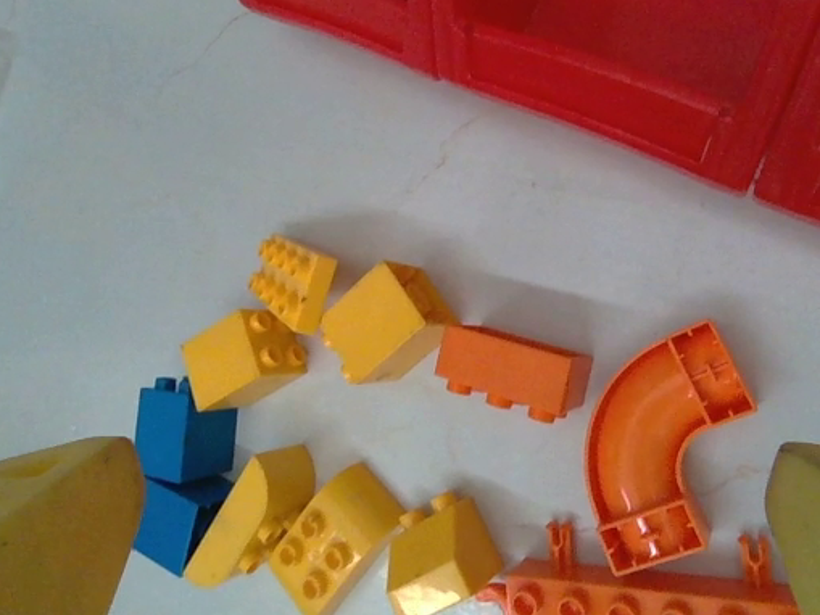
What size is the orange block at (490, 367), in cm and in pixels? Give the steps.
Actual size ≈ 5.3 cm
Edge pixels: (440, 353), (584, 394)
Size in the image = √((584 − 440)² + (394 − 353)²) = 150 px
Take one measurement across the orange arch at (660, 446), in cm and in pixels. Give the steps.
Actual size ≈ 8.6 cm
Edge pixels: (615, 572), (706, 322)
Size in the image = √((706 − 615)² + (572 − 322)²) = 266 px
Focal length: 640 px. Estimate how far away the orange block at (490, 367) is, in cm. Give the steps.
Distance = focal length × actual size / size in the image = 640 × 5.3 / 150 = 22.6 cm
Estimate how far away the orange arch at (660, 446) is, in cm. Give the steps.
Distance = focal length × actual size / size in the image = 640 × 8.6 / 266 = 20.7 cm
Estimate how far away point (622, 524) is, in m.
0.20
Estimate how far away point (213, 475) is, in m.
0.30
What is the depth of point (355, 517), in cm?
25.0
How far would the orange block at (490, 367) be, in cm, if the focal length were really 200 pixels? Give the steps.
Distance = focal length × actual size / size in the image = 200 × 5.3 / 150 = 7.1 cm
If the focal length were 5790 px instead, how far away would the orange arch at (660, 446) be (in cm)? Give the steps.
Distance = focal length × actual size / size in the image = 5790 × 8.6 / 266 = 187.2 cm
